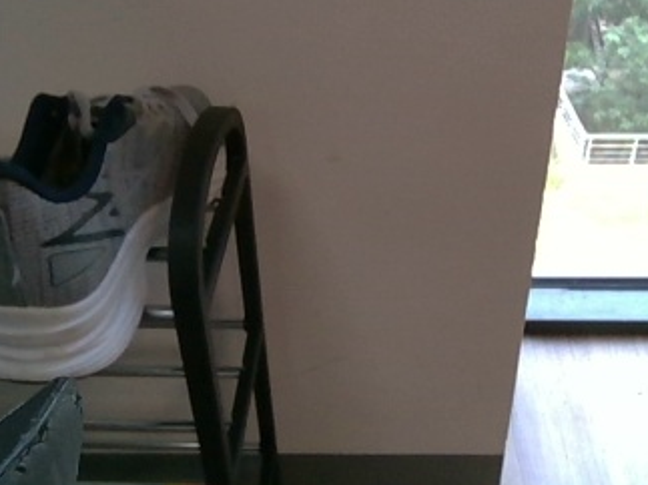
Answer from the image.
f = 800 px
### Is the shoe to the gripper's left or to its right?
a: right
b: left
b

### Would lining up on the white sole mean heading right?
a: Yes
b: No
b

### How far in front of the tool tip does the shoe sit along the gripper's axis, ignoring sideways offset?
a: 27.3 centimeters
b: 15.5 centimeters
a

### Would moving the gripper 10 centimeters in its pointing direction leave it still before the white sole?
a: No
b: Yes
b

